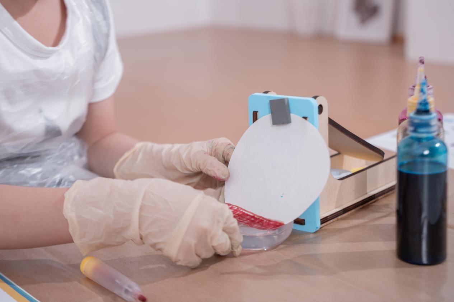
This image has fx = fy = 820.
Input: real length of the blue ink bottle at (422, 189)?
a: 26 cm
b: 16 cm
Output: b: 16 cm
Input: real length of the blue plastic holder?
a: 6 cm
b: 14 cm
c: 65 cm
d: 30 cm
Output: b: 14 cm
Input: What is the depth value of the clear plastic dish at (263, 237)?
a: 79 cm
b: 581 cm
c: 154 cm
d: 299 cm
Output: a: 79 cm
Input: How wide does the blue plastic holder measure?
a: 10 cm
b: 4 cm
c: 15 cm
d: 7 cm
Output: d: 7 cm
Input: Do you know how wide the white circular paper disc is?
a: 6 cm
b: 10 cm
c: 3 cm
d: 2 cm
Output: b: 10 cm
